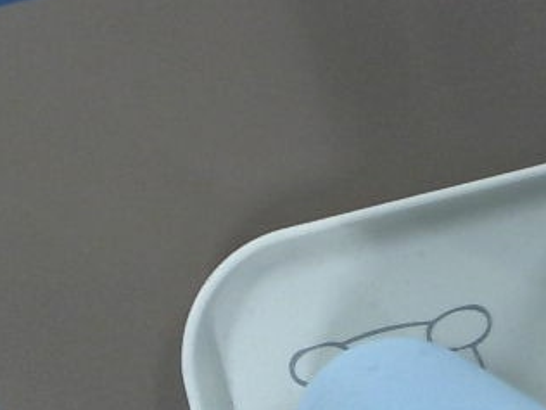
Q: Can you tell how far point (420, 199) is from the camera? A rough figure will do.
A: 22 cm.
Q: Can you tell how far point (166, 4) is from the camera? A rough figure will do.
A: 22 cm.
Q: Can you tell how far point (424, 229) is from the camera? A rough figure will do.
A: 23 cm.
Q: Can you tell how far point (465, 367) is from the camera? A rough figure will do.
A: 22 cm.
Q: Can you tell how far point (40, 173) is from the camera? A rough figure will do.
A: 22 cm.
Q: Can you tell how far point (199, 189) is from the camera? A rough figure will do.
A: 23 cm.
